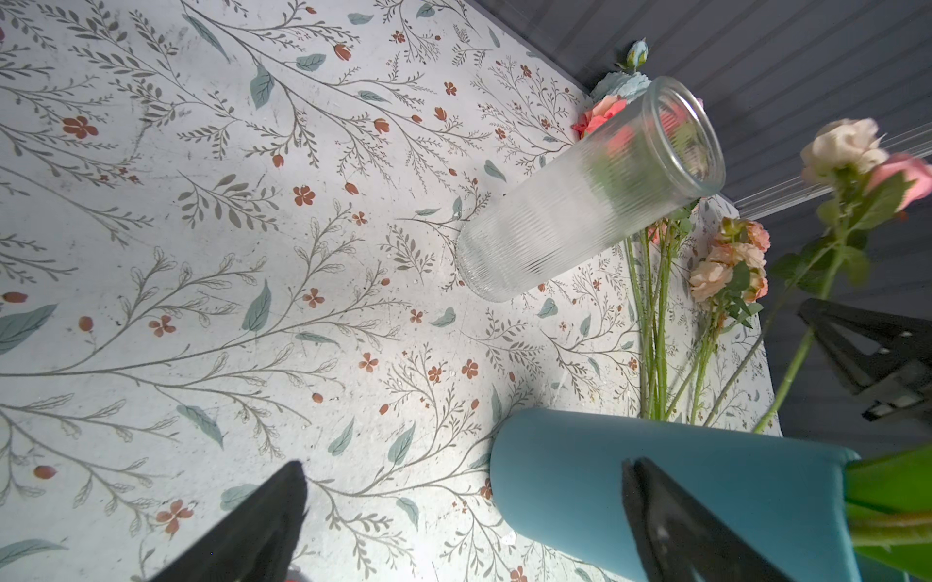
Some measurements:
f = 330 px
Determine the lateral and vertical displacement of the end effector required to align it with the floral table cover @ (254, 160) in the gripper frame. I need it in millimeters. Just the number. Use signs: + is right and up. -159, 60
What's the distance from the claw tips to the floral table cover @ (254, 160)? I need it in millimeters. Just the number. 267
